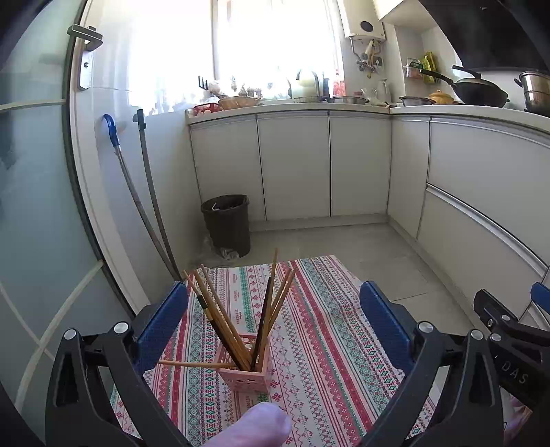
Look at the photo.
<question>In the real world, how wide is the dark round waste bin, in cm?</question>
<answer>23.0cm</answer>
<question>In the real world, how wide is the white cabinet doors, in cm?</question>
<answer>39.9cm</answer>
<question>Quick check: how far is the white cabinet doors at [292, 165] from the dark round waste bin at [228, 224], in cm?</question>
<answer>49.6cm</answer>
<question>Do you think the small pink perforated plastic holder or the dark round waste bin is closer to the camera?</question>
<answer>the small pink perforated plastic holder</answer>
